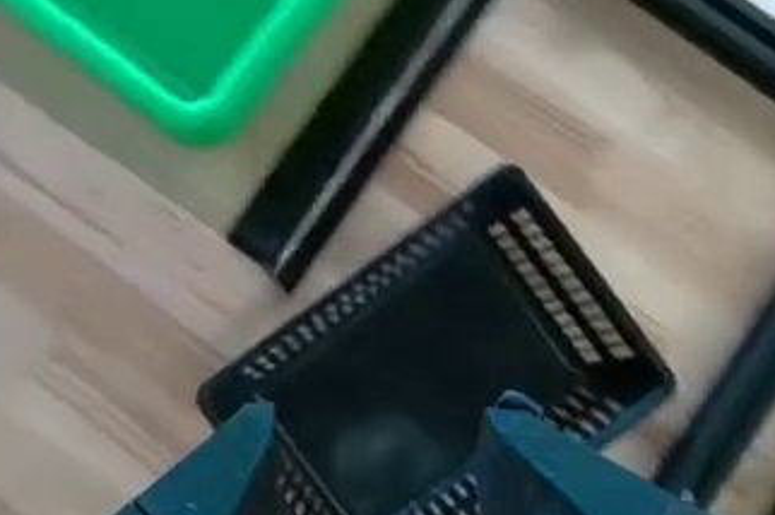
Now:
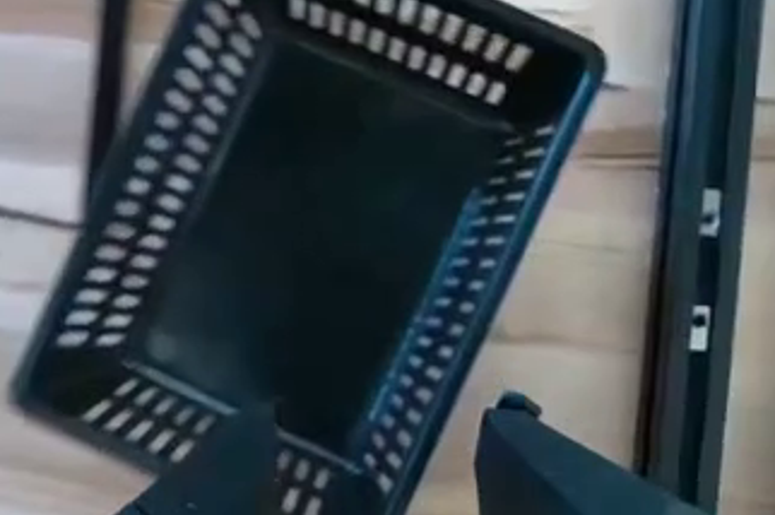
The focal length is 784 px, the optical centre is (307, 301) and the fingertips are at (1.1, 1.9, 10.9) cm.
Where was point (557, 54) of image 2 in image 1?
[648, 369]
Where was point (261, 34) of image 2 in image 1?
[462, 230]
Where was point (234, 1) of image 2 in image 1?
[467, 211]
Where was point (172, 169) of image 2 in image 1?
[365, 291]
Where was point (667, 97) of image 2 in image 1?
[695, 414]
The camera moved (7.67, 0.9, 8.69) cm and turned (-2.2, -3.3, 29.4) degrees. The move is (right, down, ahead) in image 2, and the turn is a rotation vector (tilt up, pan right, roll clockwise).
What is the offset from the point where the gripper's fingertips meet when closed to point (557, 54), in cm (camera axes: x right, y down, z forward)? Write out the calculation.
Same point in image 1: (648, 369)
Lens distortion: small
Without the rotation = (648, 369) rotated by (2.2, 3.3, -29.4) degrees = (683, 149)
Shift in x = 683 − 557 = 126 px
Pixels from centre = 683 − 307 = 376 px
Depth = (focal length × move right − pixels from centre × move ahead) / shift = (784 × 7.67 − 376 × 8.69) / 126 = (6013.28 − 3267.44) / 126 = 2745.84 / 126 = 21.8 cm
Right of the camera = (x − centre x) × depth / focal length = (557 − 307) × 21.8 / 784 = 7.0 cm
Down from the camera = (y − centre y) × depth / focal length = (54 − 301) × 21.8 / 784 = -6.9 cm
Offset = (right, down, depth) − fingertips = (7.0, -6.9, 21.8) − (1.1, 1.9, 10.9) = (5.9, -8.8, 10.9) cm
Is that point where the fingertips would close? no
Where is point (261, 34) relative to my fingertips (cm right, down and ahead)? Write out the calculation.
Same point in image 1: (462, 230)
Lens distortion: small
Without the rotation = (462, 230) rotated by (2.2, 3.3, -29.4) degrees = (445, 120)
Shift in x = 445 − 261 = 184 px
Pixels from centre = 445 − 307 = 138 px
Depth = (focal length × move right − pixels from centre × move ahead) / shift = (784 × 7.67 − 138 × 8.69) / 184 = (6013.28 − 1199.22) / 184 = 4814.06 / 184 = 26.2 cm
Right of the camera = (x − centre x) × depth / focal length = (261 − 307) × 26.2 / 784 = -1.5 cm
Down from the camera = (y − centre y) × depth / focal length = (34 − 301) × 26.2 / 784 = -8.9 cm
Offset = (right, down, depth) − fingertips = (-1.5, -8.9, 26.2) − (1.1, 1.9, 10.9) = (-2.6, -10.8, 15.3) cm
Is that point where the fingertips would close? no
